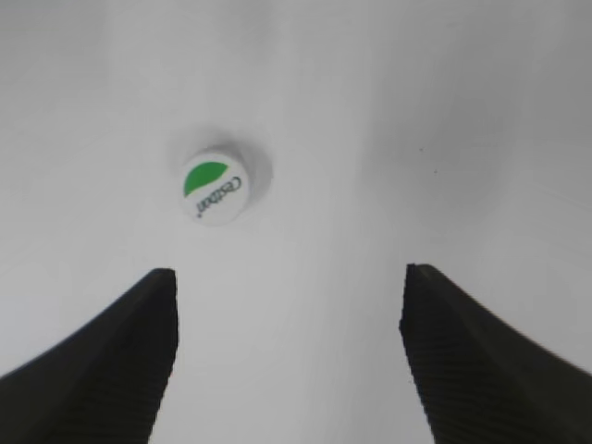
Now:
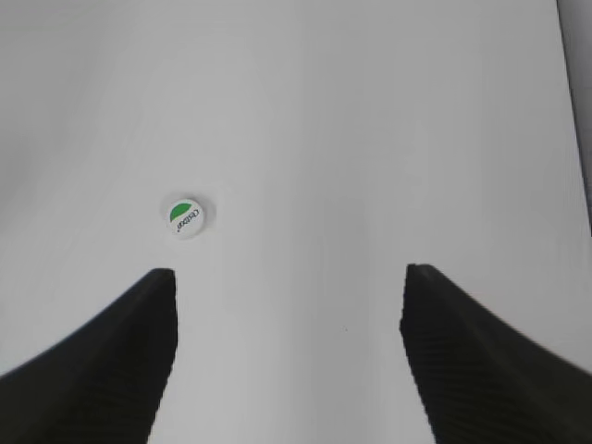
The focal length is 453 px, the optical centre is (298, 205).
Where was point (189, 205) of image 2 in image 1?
[223, 167]
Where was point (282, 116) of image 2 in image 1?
out of view
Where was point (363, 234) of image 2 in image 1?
[549, 246]
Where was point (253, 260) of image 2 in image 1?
[336, 271]
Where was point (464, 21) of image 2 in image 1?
out of view
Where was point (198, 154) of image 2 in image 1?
[245, 53]
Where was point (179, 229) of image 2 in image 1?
[202, 213]
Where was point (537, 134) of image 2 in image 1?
out of view
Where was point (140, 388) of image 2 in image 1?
on the gripper
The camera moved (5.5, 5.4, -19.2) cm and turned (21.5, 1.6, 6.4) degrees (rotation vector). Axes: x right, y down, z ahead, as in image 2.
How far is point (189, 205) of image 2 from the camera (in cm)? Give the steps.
Same point in image 1: (223, 167)
Lens distortion: small
With the camera's turn undone = (223, 167) rotated by (-21.5, -1.6, -6.4) degrees = (212, 351)
Disparity in y = 351 - 205 = 146 px
Pixels from centre = 351 - 205 = 146 px
Depth = (focal length * move down - pixels from centre * move ahead) / disparity = (453 * 5.4 - 146 * (-19.2)) / 146 = (2446.2 - (-2803.2)) / 146 = 5249.4 / 146 = 36.0 cm
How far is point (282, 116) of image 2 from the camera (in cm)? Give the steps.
Same point in image 1: out of view, so can't triangulate
Depth ≈ 38.4 cm
